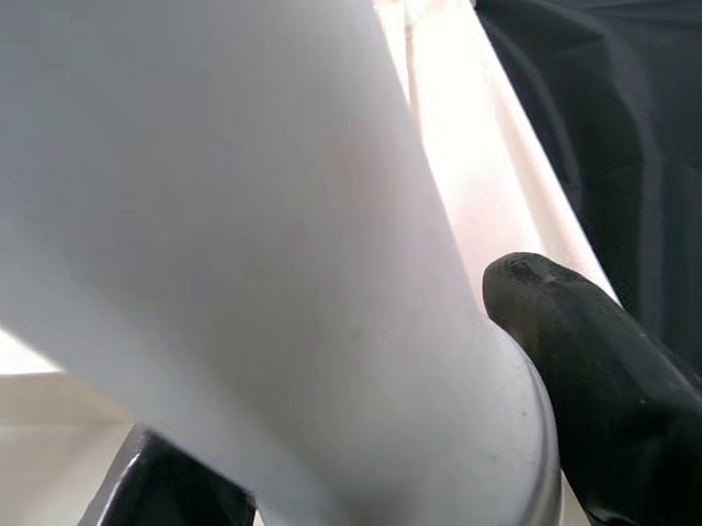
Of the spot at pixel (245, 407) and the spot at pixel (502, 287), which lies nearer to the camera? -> spot at pixel (245, 407)
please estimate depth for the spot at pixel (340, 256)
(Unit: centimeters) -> 5.9
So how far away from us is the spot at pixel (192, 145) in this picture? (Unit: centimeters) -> 5.1
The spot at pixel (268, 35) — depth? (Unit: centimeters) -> 5.2
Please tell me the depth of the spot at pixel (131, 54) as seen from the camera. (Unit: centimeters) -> 4.6
